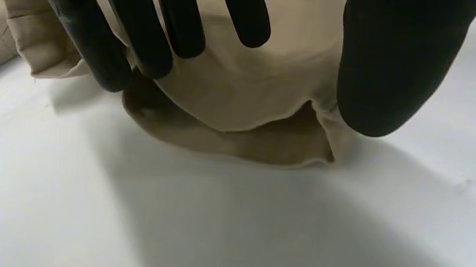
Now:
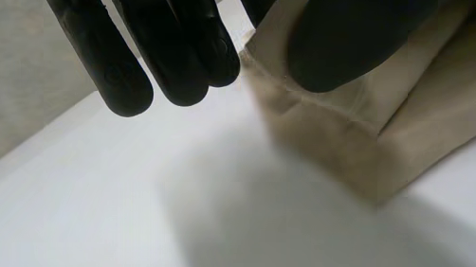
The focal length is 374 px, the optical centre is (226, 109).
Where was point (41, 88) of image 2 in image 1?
out of view
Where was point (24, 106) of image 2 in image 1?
out of view
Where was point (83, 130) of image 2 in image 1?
out of view
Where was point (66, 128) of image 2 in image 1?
out of view
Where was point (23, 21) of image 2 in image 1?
out of view
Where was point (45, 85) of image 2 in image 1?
out of view
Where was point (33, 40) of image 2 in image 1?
out of view
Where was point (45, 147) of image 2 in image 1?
out of view
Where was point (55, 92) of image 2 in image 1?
out of view
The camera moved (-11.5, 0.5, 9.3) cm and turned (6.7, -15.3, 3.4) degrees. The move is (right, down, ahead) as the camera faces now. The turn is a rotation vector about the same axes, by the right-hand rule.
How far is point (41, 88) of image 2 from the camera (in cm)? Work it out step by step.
In image 1: out of view, so can't triangulate
Estimated depth ≈ 63.4 cm
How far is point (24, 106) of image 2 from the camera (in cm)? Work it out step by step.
In image 1: out of view, so can't triangulate
Estimated depth ≈ 63.3 cm
